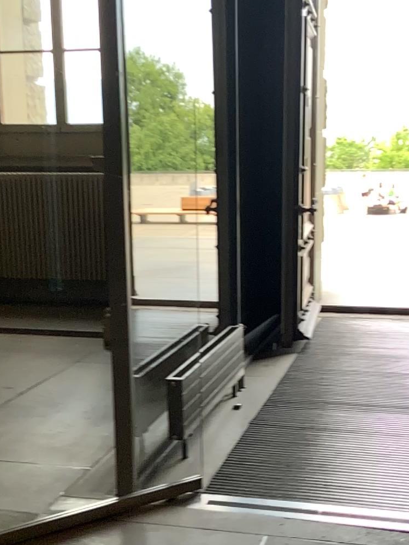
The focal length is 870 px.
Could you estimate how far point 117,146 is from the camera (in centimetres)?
327

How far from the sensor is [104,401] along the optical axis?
469cm

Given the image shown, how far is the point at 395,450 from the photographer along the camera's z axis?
394 cm

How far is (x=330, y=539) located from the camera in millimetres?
3067

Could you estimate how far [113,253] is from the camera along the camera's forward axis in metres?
3.36

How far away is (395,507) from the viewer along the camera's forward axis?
3.32 metres

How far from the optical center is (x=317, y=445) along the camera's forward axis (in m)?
4.03

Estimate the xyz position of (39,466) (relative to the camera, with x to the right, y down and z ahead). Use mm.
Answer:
(-731, 859, 3828)

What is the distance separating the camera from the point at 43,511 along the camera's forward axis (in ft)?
11.1

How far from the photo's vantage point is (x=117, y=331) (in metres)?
3.39
